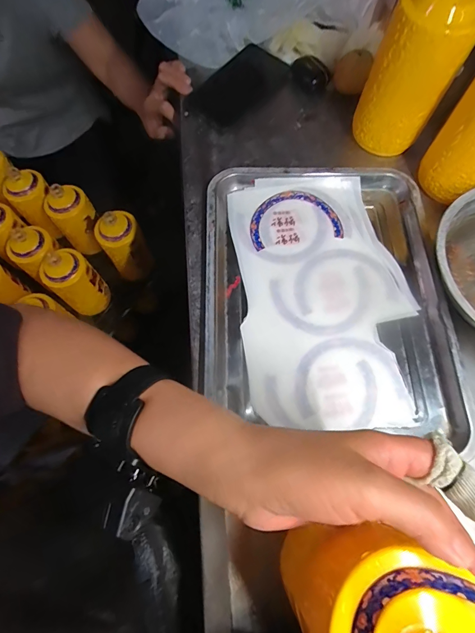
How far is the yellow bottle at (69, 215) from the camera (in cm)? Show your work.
Edges: (51, 185), (101, 251)
Real size ~ 18.8 cm
Size in pixels = sqrt((101 - 51)**2 + (251 - 185)**2) = 83 px
Focal length ~ 350 px
Depth = focal length * real size / size in pixels = 350 * 18.8 / 83 = 79.3 cm
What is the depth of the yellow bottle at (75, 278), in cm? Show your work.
Edges: (49, 253), (103, 312)
Real size ~ 16.7 cm
Size in pixels = sqrt((103 - 49)**2 + (312 - 253)**2) = 80 px
Depth = focal length * real size / size in pixels = 350 * 16.7 / 80 = 73.1 cm
